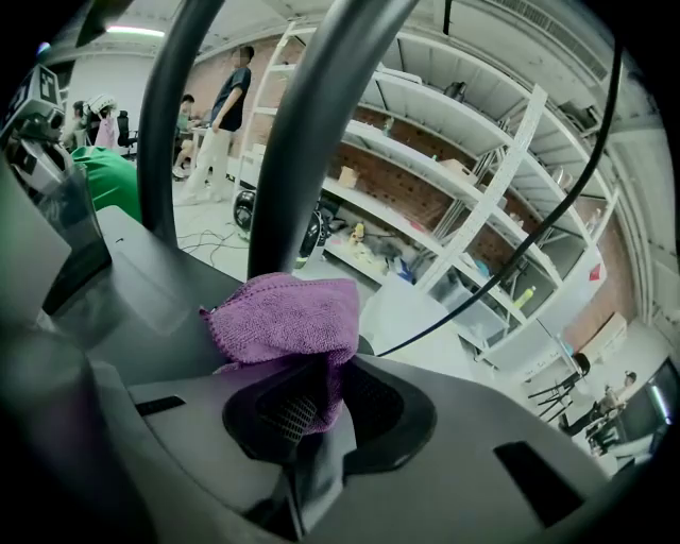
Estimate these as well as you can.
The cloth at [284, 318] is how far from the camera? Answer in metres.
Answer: 0.096
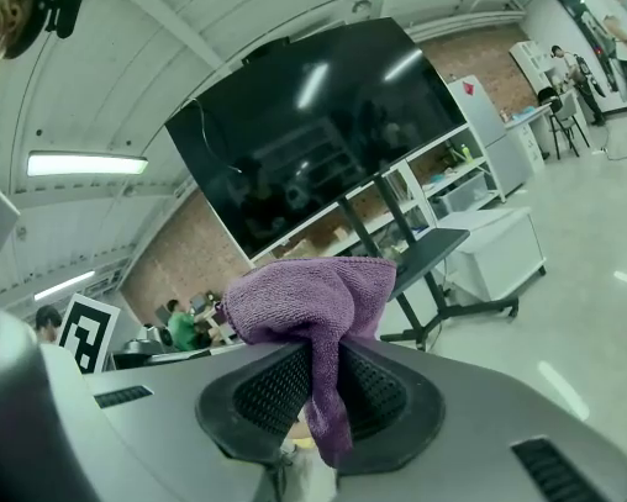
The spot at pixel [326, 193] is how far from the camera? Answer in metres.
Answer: 0.703
